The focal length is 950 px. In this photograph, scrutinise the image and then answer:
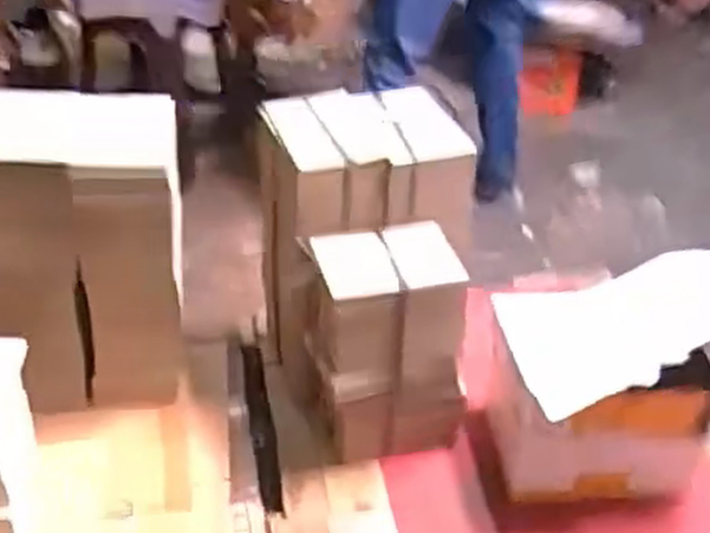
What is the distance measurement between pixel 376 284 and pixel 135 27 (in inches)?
63.38

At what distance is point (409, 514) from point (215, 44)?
1602mm

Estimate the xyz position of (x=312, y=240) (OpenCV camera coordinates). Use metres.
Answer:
(-0.068, -0.042, 1.523)

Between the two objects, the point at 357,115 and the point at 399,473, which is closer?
the point at 357,115

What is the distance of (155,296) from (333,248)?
37.7 cm

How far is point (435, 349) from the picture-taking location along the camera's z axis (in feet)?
5.136

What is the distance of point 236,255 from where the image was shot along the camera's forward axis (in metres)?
2.467

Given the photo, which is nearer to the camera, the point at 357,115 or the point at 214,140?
the point at 357,115

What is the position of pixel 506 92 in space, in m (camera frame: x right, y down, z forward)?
(0.356, -0.409, 2.248)

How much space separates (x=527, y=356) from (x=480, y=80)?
40.76 inches

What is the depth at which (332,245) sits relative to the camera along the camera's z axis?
150.1cm

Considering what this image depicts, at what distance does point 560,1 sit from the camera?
2587 mm

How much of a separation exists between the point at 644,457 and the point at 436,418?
0.344 metres

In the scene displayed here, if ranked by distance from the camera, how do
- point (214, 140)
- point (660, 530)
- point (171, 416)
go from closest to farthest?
point (660, 530), point (171, 416), point (214, 140)

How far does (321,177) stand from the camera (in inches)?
58.87

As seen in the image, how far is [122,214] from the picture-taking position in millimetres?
1623

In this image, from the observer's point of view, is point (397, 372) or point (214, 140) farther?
point (214, 140)

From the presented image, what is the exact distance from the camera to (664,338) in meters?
1.404

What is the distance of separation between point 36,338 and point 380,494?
2.192 feet

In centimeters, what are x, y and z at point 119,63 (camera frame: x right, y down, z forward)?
(-68.5, -59.2, 277.4)

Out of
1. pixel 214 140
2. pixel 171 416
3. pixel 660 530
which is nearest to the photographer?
pixel 660 530

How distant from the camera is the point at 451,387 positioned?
1.602 metres

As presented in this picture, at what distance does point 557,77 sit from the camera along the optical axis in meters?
2.715
